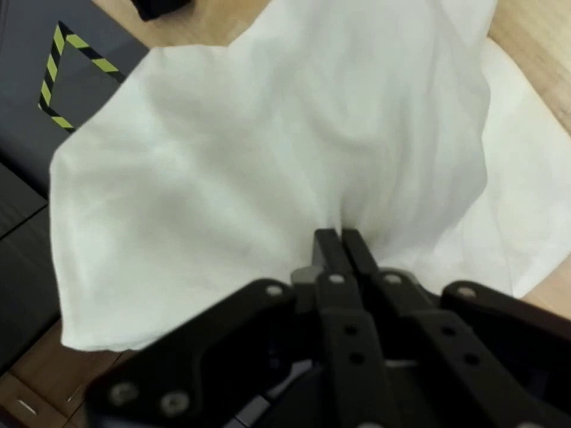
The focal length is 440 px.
the spot at (324, 334) distance to camera:
95 millimetres
the spot at (486, 352) z distance from camera:
92 millimetres
depth at the spot at (325, 288):
123 millimetres
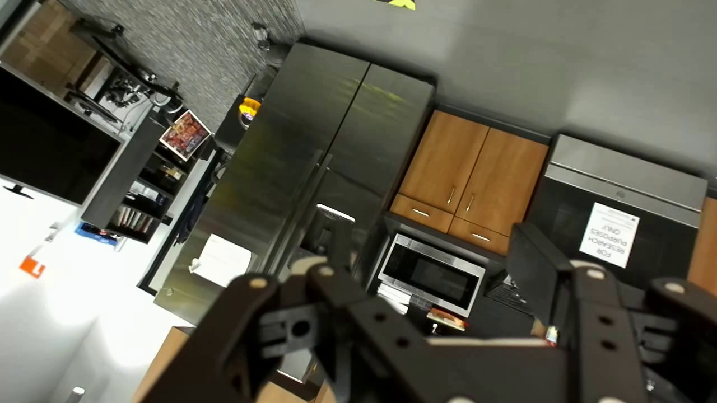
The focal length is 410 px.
the spot at (609, 142) distance to camera:
2126 millimetres
the spot at (637, 172) z distance from camera:
2136 millimetres
depth at the spot at (515, 150):
2397 millimetres
